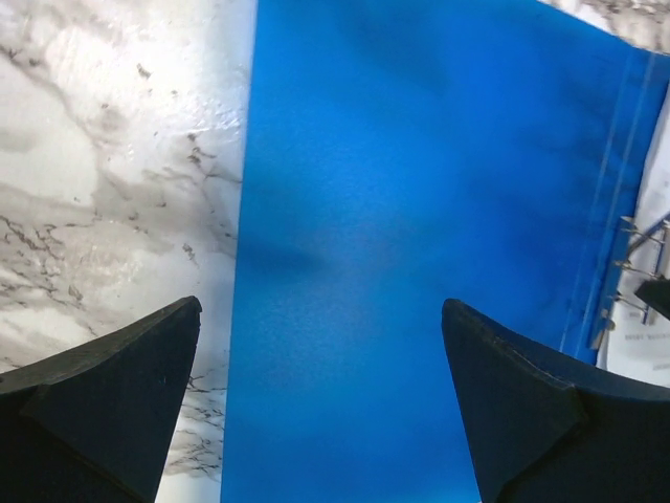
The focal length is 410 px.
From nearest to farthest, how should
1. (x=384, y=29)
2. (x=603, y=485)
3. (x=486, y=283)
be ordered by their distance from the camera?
(x=603, y=485) < (x=384, y=29) < (x=486, y=283)

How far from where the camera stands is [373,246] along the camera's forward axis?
23.3 cm

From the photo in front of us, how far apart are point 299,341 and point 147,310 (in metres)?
0.08

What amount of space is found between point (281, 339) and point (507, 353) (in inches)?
6.02

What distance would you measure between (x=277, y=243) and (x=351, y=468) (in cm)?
15.6

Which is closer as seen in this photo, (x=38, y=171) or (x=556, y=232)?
(x=38, y=171)

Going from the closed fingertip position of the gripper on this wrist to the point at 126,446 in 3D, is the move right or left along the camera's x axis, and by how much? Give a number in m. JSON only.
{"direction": "left", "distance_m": 0.044}

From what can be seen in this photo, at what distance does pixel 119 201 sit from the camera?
18.8 cm

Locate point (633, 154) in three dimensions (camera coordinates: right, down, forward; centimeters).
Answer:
(20.0, -6.9, 27.5)

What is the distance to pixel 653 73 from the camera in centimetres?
26.5

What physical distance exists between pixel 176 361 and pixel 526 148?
0.23 metres

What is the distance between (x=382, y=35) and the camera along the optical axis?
207 millimetres

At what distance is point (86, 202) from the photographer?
0.603ft

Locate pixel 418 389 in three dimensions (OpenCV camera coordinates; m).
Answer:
(0.051, 0.086, 0.265)

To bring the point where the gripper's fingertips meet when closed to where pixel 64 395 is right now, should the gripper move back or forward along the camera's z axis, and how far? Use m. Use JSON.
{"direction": "back", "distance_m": 0.074}

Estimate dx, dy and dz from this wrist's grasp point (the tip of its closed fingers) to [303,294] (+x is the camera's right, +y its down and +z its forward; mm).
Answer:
(-13, 2, 77)

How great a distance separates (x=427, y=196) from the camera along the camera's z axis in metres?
0.24

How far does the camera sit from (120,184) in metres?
0.19

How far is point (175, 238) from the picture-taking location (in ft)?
0.65

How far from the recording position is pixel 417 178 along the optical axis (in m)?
0.23

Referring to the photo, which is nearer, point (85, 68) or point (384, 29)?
point (85, 68)

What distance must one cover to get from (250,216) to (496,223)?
0.493 feet

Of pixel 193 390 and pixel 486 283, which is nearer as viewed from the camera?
pixel 193 390

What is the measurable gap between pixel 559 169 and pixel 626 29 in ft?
0.30

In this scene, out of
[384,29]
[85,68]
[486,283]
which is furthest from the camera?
[486,283]

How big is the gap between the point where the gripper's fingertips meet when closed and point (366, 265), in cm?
8.9

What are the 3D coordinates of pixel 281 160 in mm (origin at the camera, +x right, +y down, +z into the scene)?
(-29, -48, 206)
